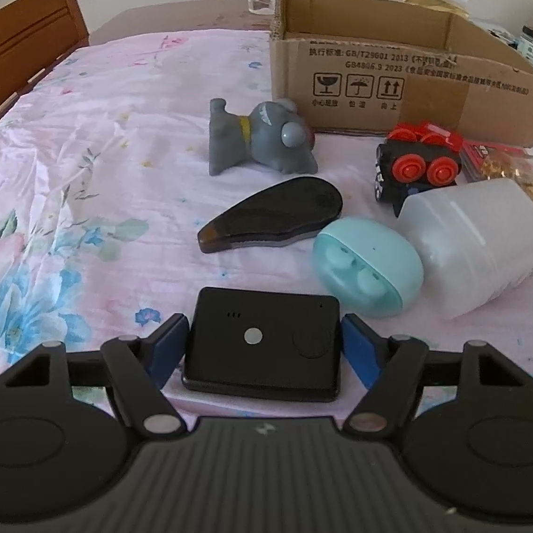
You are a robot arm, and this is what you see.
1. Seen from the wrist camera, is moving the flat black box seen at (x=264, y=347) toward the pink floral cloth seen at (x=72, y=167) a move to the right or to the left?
left
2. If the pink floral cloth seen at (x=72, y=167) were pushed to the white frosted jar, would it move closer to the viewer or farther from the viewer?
closer
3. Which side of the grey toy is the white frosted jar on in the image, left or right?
right
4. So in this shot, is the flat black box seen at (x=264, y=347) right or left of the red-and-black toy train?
left
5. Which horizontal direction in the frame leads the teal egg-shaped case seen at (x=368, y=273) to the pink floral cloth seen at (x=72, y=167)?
left
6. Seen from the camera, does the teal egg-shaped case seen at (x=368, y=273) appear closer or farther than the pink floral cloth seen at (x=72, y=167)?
closer
